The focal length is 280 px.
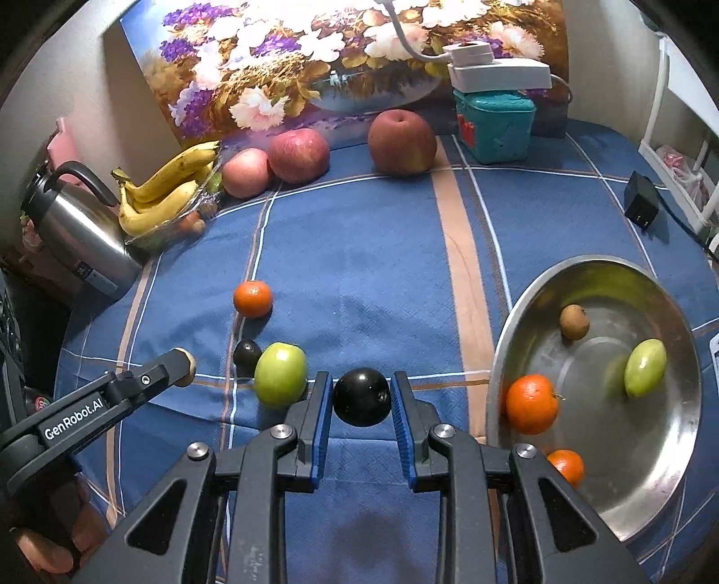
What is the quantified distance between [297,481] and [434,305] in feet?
0.556

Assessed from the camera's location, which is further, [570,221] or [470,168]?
[470,168]

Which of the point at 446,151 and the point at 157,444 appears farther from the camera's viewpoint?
the point at 446,151

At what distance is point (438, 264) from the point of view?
222mm

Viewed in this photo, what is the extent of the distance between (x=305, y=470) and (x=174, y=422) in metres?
0.243

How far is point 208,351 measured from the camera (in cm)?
24.6

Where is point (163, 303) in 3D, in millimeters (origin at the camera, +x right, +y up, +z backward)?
(-256, 6, -298)

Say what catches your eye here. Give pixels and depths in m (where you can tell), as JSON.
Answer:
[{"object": "green apple", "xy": [280, 379], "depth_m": 0.182}, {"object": "small orange", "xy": [252, 298], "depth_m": 0.226}, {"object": "dark plum", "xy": [361, 395], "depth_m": 0.113}, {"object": "steel kettle", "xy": [81, 229]}]

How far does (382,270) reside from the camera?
23.4 centimetres

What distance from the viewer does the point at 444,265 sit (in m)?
0.220

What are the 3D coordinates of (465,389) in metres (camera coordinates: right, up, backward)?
(0.075, -0.056, -0.177)

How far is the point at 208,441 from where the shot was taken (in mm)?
204

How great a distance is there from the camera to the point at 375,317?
21.7cm

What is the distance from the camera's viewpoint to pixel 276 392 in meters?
0.181

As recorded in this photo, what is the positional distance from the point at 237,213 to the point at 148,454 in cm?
32.5

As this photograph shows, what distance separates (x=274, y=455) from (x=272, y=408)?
0.129 m

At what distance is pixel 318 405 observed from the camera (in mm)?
95

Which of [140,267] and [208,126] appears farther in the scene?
[140,267]
